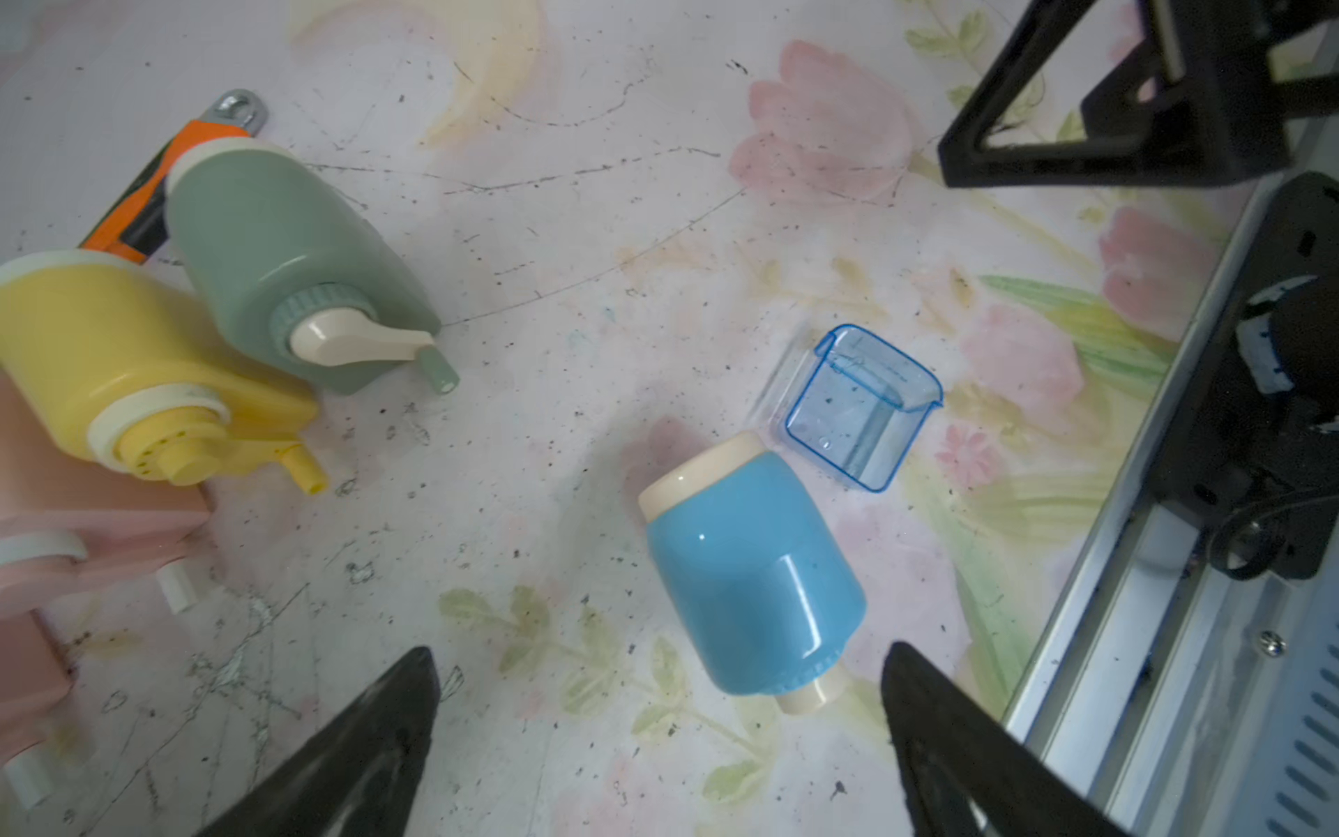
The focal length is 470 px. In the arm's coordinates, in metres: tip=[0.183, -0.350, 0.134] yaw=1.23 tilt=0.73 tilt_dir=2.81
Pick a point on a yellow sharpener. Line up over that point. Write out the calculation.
Yellow sharpener: pixel (123, 363)
Going straight down, the gripper lands at: (662, 599)
Gap right in the image ≈ -0.177 m
Gap up in the image ≈ 0.076 m
Image right, in the arm's axes = (cos(yaw), sin(yaw)) = (cos(1.23), sin(1.23)) = (0.334, 0.942)
Image up, in the arm's axes = (-sin(yaw), cos(yaw)) = (-0.942, 0.334)
Move = gap right · image right + gap up · image up = -0.177 · (0.334, 0.942) + 0.076 · (-0.942, 0.334) = (-0.131, -0.141) m
New position = tip + move = (0.183, -0.350) + (-0.131, -0.141) = (0.052, -0.491) m
Length of the move = √((-0.131)² + (-0.141)²) = 0.192 m
Already lined up (within 0.02 m)? 0.192 ≥ 0.02, so no
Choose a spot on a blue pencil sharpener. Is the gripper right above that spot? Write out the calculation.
Blue pencil sharpener: pixel (747, 579)
Going straight down, the gripper lands at: (662, 599)
Gap right in the image ≈ 0.026 m
Gap up in the image ≈ 0.013 m
Image right, in the arm's axes = (cos(yaw), sin(yaw)) = (cos(1.23), sin(1.23)) = (0.334, 0.942)
Image up, in the arm's axes = (-sin(yaw), cos(yaw)) = (-0.942, 0.334)
Move = gap right · image right + gap up · image up = 0.026 · (0.334, 0.942) + 0.013 · (-0.942, 0.334) = (-0.004, 0.029) m
New position = tip + move = (0.183, -0.350) + (-0.004, 0.029) = (0.179, -0.321) m
Length of the move = √((-0.004)² + 0.029²) = 0.029 m
Lined up (within 0.02 m)? 0.029 ≥ 0.02, so no
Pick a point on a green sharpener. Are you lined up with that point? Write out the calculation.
Green sharpener: pixel (290, 253)
Going straight down, the gripper lands at: (662, 599)
Gap right in the image ≈ -0.127 m
Gap up in the image ≈ 0.113 m
Image right, in the arm's axes = (cos(yaw), sin(yaw)) = (cos(1.23), sin(1.23)) = (0.334, 0.942)
Image up, in the arm's axes = (-sin(yaw), cos(yaw)) = (-0.942, 0.334)
Move = gap right · image right + gap up · image up = -0.127 · (0.334, 0.942) + 0.113 · (-0.942, 0.334) = (-0.149, -0.082) m
New position = tip + move = (0.183, -0.350) + (-0.149, -0.082) = (0.034, -0.432) m
Length of the move = √((-0.149)² + (-0.082)²) = 0.170 m
Lined up (within 0.02 m)? 0.170 ≥ 0.02, so no
